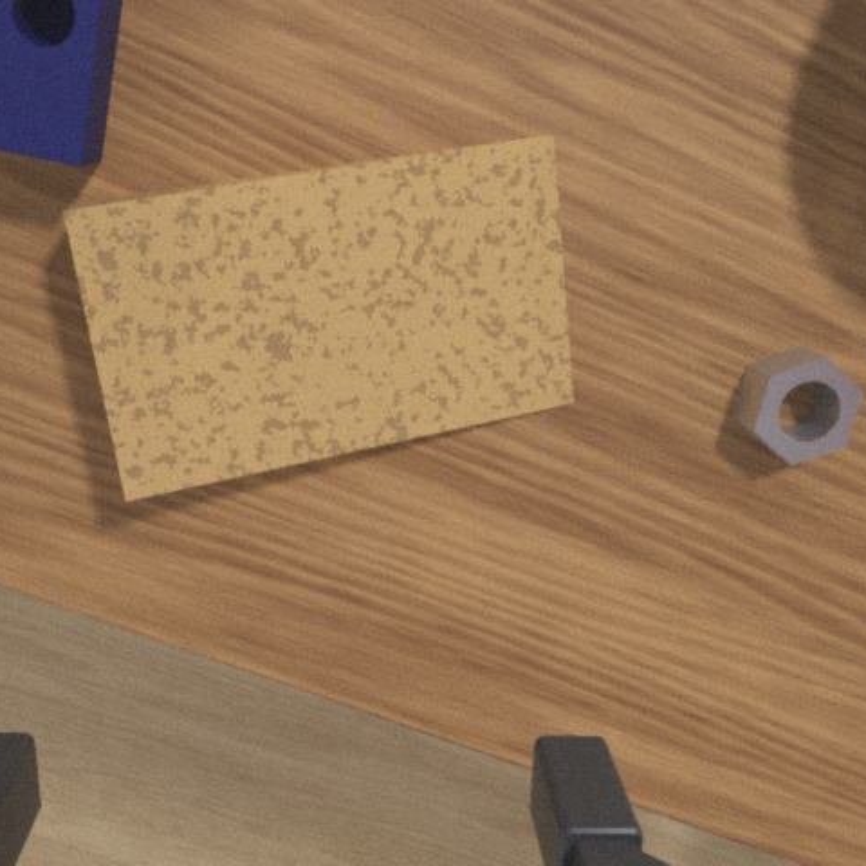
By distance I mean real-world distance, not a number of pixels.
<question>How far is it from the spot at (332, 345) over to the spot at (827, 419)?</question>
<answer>198 mm</answer>
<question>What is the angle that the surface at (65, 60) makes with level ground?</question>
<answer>0 degrees</answer>
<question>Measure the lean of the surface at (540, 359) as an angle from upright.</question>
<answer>78 degrees</answer>
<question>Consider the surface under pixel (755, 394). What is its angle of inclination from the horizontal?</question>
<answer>89 degrees</answer>
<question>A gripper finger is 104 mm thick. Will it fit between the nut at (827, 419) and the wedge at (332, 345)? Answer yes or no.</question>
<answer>no</answer>
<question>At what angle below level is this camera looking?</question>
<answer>71 degrees</answer>
